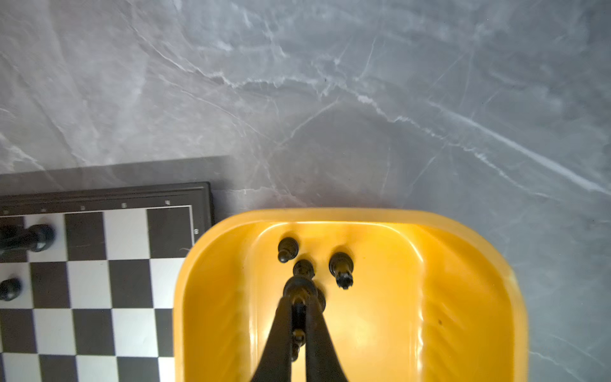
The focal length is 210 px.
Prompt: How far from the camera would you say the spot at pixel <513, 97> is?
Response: 14.7 cm

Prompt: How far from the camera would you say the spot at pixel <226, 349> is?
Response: 14.9 cm

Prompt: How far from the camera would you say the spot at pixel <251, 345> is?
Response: 16.8 cm

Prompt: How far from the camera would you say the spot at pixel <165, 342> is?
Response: 16.1 cm

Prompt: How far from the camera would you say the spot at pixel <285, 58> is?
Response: 16.4 cm

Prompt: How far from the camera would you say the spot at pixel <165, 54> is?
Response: 17.4 cm

